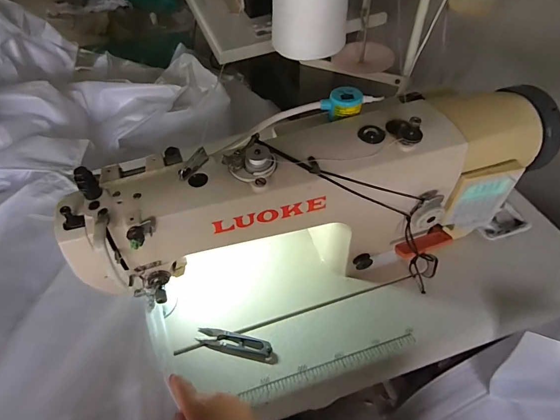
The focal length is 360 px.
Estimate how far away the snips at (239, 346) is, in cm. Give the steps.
Edge pixels: (196, 338), (272, 355)
Real size ≈ 10.3 cm
Size in the image = √((272 − 196)² + (355 − 338)²) = 78 px
Distance from the camera = focal length × real size ÷ size in the image = 360 × 10.3 ÷ 78 = 47.5 cm
